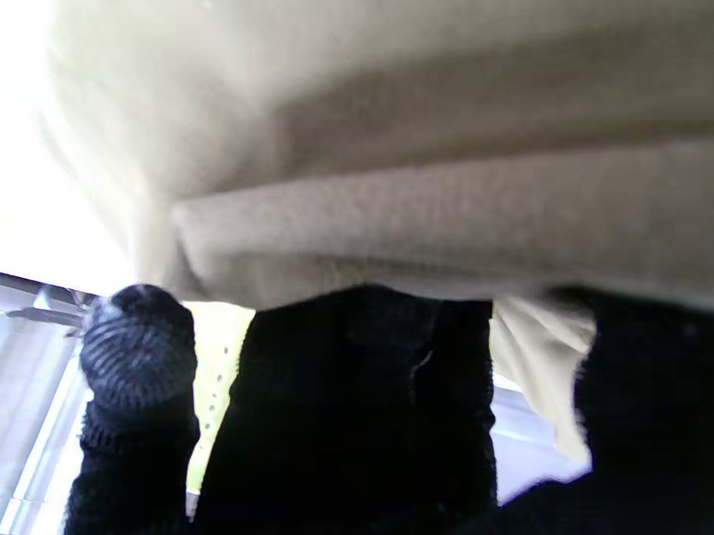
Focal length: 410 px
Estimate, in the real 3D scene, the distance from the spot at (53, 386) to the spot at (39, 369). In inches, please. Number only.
1.1
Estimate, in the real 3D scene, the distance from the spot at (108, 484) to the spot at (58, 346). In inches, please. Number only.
20.9
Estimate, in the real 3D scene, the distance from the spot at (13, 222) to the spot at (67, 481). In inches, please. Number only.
12.3
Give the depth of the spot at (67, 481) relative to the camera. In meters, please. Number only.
0.445
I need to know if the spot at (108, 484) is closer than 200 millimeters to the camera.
Yes.
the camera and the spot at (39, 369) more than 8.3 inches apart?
Yes.
